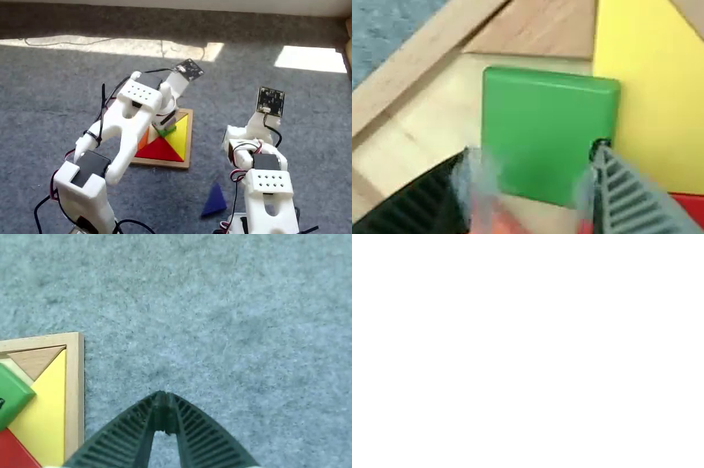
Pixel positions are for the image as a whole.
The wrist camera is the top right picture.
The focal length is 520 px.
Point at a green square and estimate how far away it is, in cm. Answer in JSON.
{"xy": [542, 130], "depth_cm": 13.8}
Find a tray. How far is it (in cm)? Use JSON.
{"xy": [421, 38], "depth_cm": 13.8}
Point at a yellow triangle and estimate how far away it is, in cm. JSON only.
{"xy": [687, 103], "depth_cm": 13.6}
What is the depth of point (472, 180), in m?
0.123
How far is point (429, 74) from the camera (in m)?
0.144
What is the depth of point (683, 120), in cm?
13.7
